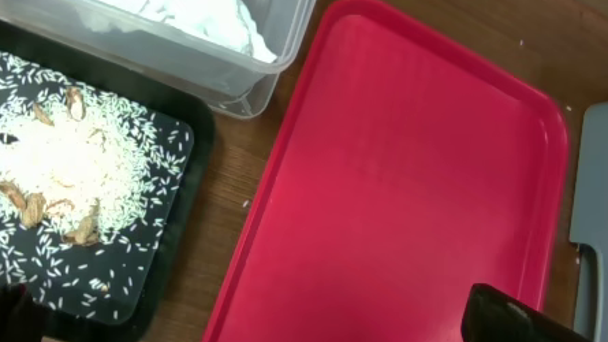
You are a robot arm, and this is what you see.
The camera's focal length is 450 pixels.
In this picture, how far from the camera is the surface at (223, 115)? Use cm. Somewhere near 37.4 cm.
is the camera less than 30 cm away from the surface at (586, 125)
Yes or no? No.
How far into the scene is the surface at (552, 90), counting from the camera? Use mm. Looks like 525 mm.
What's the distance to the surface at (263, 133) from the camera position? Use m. About 0.385 m.
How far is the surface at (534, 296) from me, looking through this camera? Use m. Depth: 0.458 m.
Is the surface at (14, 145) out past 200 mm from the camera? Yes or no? Yes.
